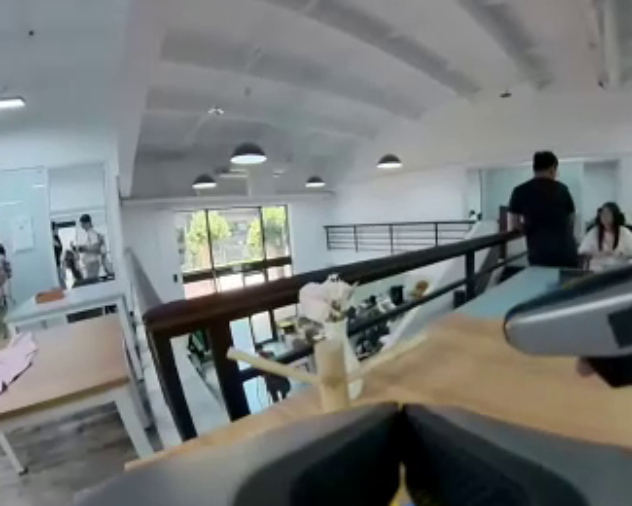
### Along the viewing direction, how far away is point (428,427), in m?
Roughly 0.083 m

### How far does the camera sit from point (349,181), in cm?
Roughly 728.8 cm

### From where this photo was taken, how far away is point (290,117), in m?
Roughly 5.890 m

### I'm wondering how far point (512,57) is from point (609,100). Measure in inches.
Roughly 83.0 in

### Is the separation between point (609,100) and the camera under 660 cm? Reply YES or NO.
YES

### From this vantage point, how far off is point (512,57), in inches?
Roughly 123.0 in

